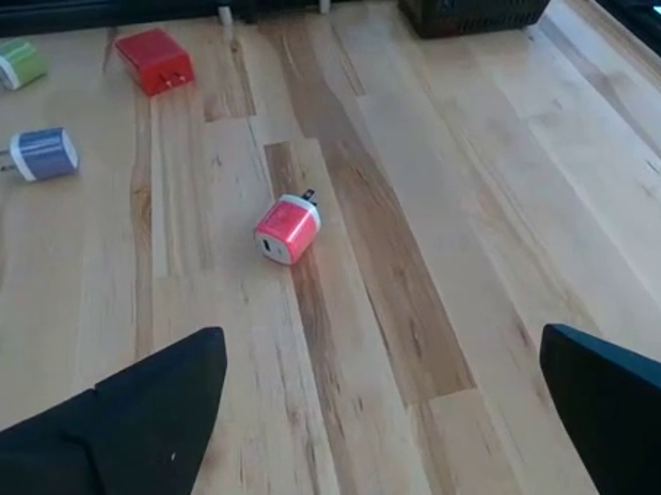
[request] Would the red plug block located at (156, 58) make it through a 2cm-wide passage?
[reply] No
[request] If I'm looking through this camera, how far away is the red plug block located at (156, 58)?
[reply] About 40.4cm
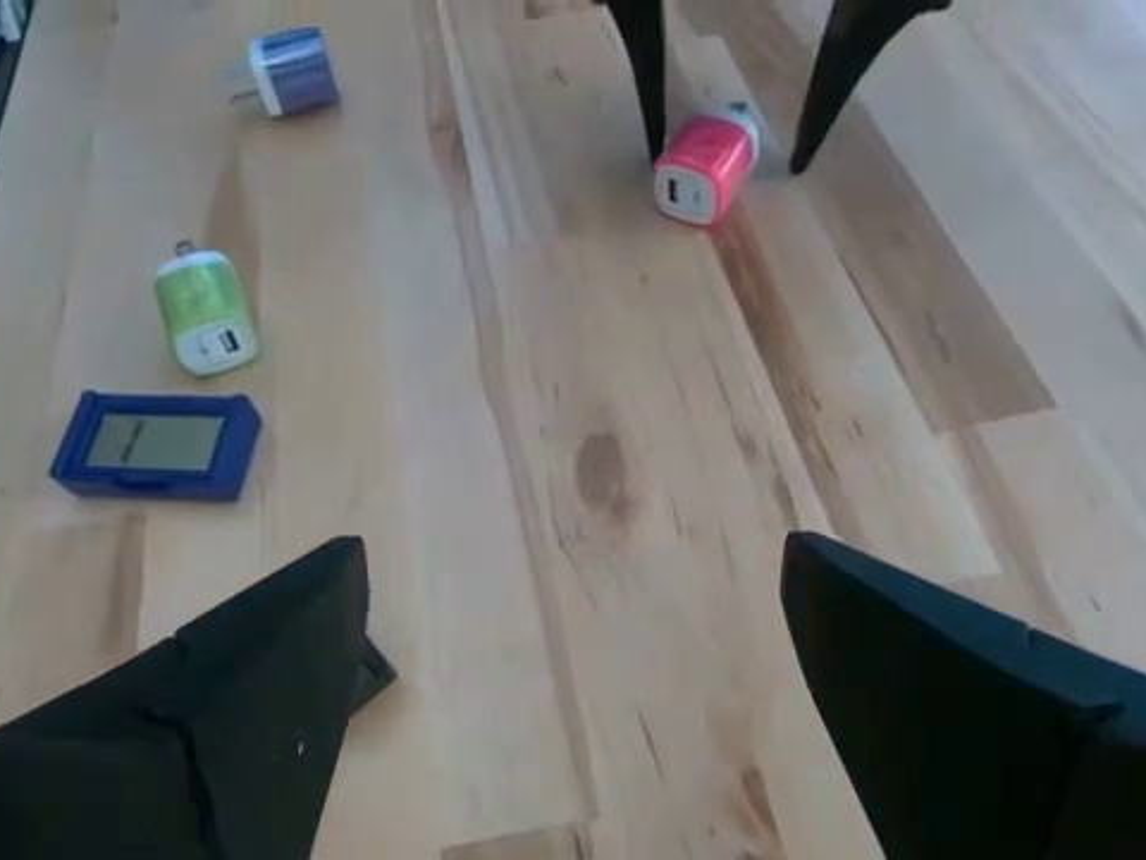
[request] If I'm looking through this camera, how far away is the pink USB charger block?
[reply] About 28.9cm
